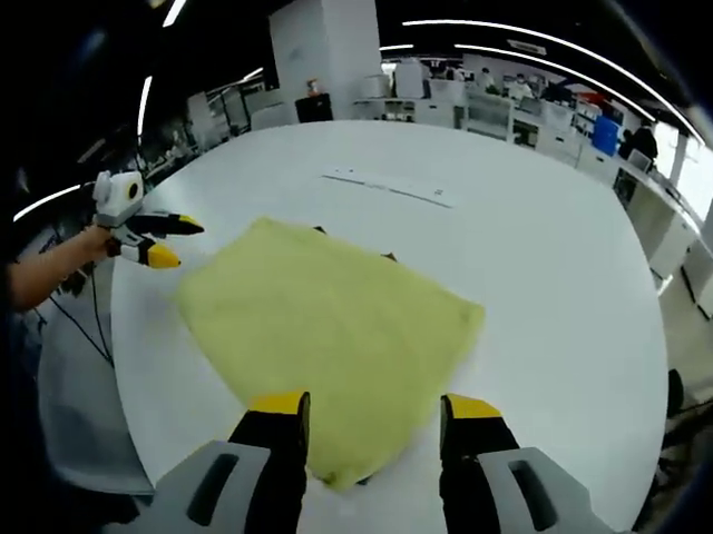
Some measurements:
Operator: At what distance from the camera does the point at (321,462) appear?
[1] 14.1 cm
[2] 55.7 cm
[3] 28.0 cm
Robot: 1
Operator: Quick check: how far is the point at (400,116) from the point at (321,462)?
[1] 1267.6 cm
[2] 295.1 cm
[3] 611.6 cm
Robot: 2
Operator: how far behind the point at (534,368), depth-wise, is the point at (270,191)?
[1] 28.4 cm
[2] 16.0 cm
Robot: 1
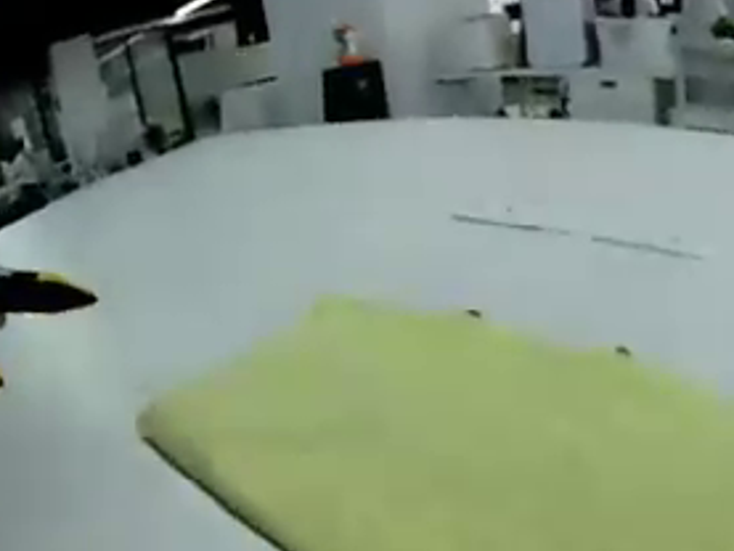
Operator: At what distance from the camera does the point at (292,419) appear?
[1] 34.0 cm
[2] 20.9 cm
Robot: 1
Operator: Quick check: how far is the point at (380,478) from the point at (571,70)?
[1] 349.3 cm
[2] 245.7 cm
Robot: 2
Operator: how far behind the point at (380,478), depth-wise, is the point at (443,300)?
[1] 17.3 cm
[2] 11.4 cm
Robot: 1
